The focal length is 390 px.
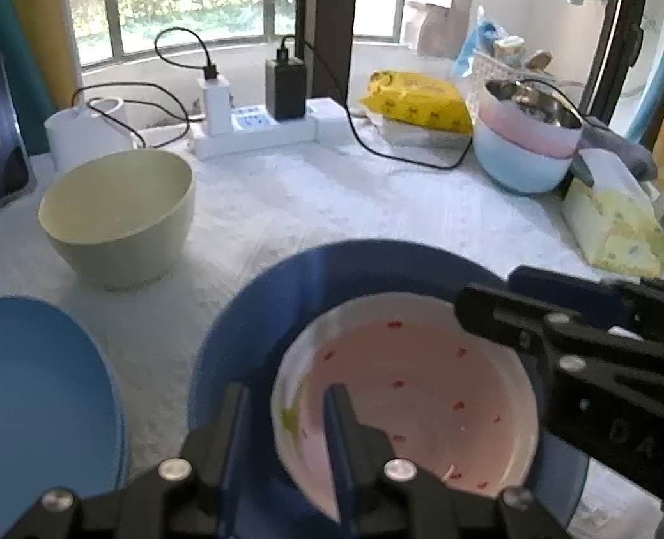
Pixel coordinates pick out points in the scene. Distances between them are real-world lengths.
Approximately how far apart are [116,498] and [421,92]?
0.480m

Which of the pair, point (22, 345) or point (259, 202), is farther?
point (259, 202)

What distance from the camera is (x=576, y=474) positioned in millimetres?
118

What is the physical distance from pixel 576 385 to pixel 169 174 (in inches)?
11.60

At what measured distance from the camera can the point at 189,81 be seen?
5.299 feet

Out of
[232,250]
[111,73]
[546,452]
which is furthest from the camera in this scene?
[111,73]

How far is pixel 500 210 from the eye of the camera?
0.378m

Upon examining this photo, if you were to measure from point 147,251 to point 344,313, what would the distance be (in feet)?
0.432

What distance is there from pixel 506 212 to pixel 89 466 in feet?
1.345

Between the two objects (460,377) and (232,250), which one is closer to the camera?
(460,377)

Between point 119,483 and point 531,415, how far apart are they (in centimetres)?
18.9

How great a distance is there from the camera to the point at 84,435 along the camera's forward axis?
16.4 centimetres

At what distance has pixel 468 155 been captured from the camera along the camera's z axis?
455 millimetres

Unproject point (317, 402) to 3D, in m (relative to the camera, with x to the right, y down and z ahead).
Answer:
(-0.006, 0.060, 0.171)

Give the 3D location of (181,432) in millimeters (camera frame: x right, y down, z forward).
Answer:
(-82, 90, 191)

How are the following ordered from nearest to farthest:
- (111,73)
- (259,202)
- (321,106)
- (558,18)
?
(259,202) < (321,106) < (111,73) < (558,18)

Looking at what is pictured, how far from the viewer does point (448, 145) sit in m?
0.457

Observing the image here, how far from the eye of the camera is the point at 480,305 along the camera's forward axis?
0.137m

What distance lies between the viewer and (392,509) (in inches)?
2.71

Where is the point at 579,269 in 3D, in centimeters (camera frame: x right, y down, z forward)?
(24.3, -0.5, 32.7)

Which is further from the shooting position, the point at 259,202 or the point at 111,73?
the point at 111,73

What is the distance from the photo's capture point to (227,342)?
0.501 ft

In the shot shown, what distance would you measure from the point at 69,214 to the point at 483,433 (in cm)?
31.4
